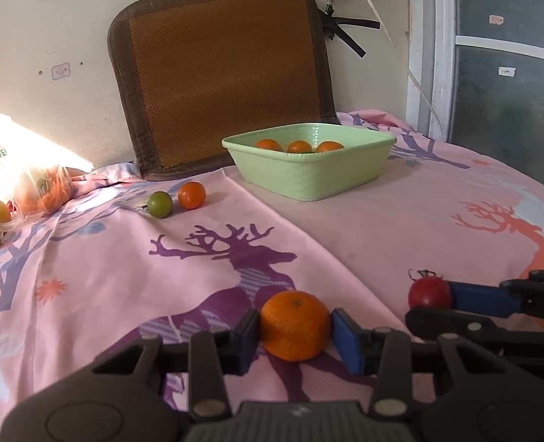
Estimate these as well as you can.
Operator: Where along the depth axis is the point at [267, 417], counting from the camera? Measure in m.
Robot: Approx. 0.053 meters.
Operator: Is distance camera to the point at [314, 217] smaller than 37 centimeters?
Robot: Yes.
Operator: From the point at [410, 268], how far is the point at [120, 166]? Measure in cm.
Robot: Approx. 44.4 centimeters.
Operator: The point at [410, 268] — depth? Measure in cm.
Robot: Approx. 20.3 centimeters.
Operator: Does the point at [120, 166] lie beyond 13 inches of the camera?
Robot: Yes.
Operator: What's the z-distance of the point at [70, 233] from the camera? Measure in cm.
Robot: Approx. 29.1 centimeters.
